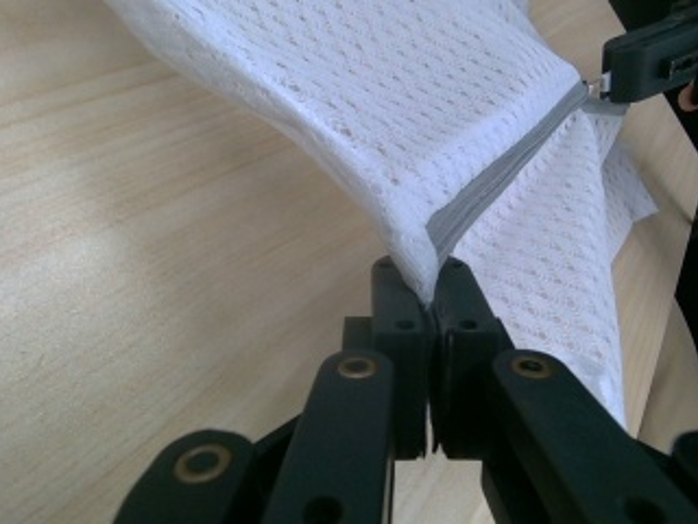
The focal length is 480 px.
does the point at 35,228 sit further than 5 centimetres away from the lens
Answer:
Yep
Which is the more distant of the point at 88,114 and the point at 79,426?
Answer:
point at 88,114
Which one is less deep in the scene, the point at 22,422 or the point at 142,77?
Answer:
point at 22,422
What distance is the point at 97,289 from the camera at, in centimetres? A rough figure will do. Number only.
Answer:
11
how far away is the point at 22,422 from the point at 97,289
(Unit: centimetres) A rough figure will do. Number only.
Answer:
3
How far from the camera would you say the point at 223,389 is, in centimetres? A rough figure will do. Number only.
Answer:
12
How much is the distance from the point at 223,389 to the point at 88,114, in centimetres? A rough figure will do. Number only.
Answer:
8
